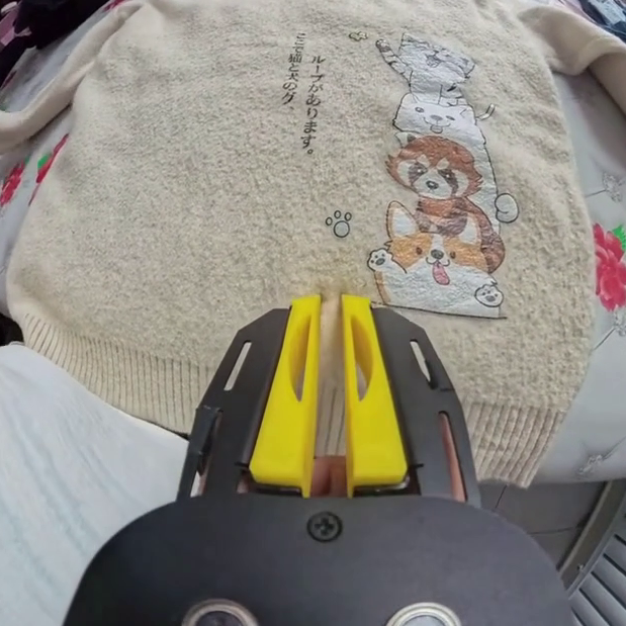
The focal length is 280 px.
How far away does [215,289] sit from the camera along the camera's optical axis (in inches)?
8.07

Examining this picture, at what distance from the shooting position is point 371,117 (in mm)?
205

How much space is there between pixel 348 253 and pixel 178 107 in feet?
0.785

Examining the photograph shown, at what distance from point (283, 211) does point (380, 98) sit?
0.458 feet

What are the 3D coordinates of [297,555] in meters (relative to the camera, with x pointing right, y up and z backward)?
(-0.003, -0.045, -0.042)

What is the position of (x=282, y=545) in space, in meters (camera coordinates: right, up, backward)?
(-0.006, -0.044, -0.043)

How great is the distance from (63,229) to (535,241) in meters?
0.451

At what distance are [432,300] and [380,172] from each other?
0.348 ft

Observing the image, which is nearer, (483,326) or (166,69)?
(483,326)

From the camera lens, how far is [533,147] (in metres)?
0.191

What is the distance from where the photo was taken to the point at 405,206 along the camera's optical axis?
0.198m

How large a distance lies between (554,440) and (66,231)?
49.5 centimetres

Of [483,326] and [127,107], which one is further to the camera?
[127,107]

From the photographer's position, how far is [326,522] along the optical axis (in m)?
0.048

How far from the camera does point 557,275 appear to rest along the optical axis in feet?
0.582

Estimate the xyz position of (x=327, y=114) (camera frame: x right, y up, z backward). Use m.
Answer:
(0.012, 0.171, -0.210)

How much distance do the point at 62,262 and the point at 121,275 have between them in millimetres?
92

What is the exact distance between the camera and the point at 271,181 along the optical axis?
0.210 metres

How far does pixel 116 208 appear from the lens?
226 mm

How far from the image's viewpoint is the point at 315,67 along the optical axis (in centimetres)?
21.7
